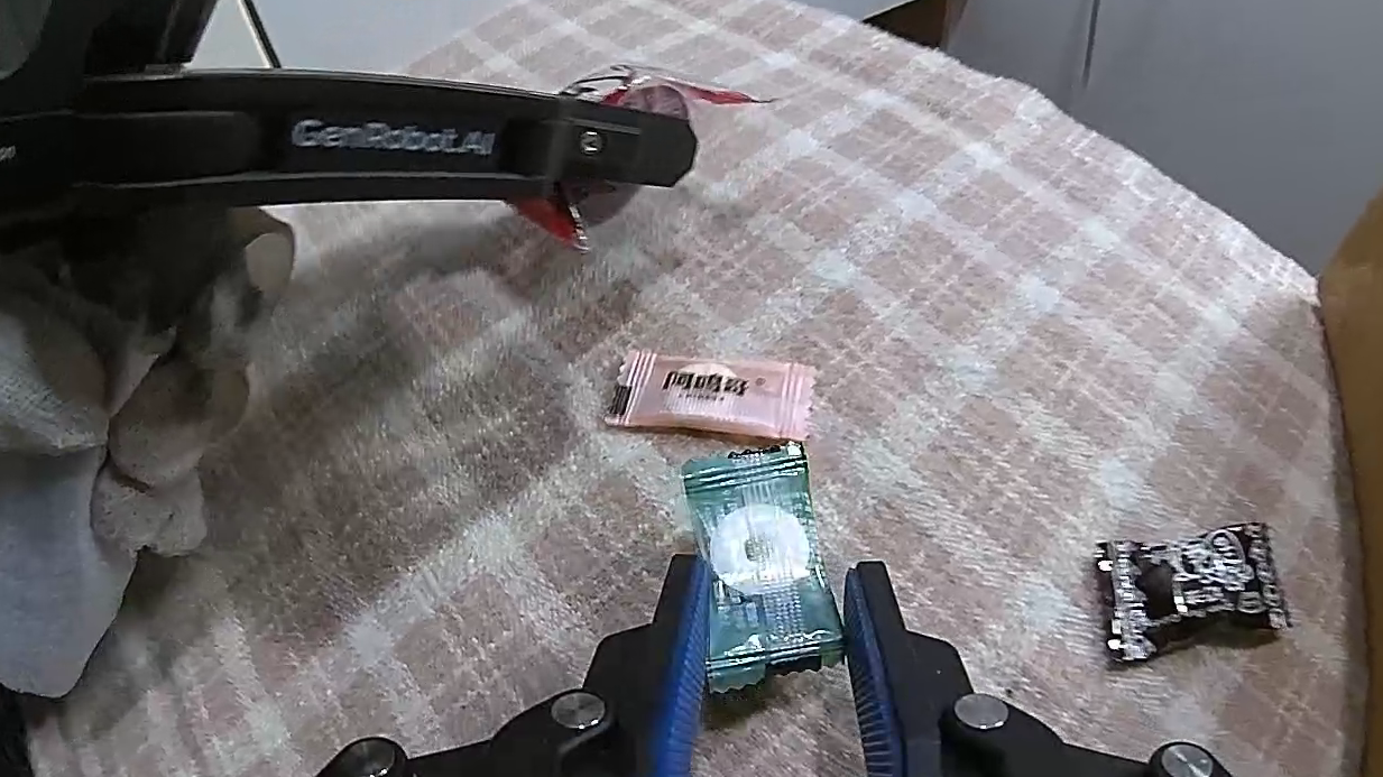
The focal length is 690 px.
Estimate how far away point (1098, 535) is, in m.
0.144
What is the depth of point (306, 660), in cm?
12.8
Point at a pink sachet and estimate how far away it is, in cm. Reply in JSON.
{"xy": [730, 397], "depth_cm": 16.3}
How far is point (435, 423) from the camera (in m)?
0.163
